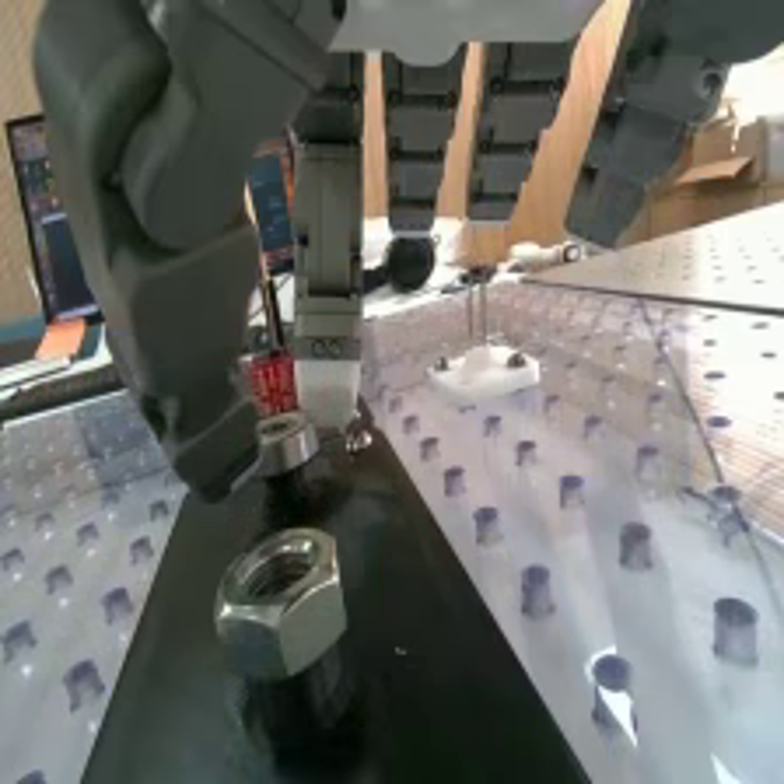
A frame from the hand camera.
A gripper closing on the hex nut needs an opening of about 1.8 cm.
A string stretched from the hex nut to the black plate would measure 2.2 cm.
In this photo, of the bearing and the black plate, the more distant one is the bearing.
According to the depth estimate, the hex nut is 6.8 cm from the camera.
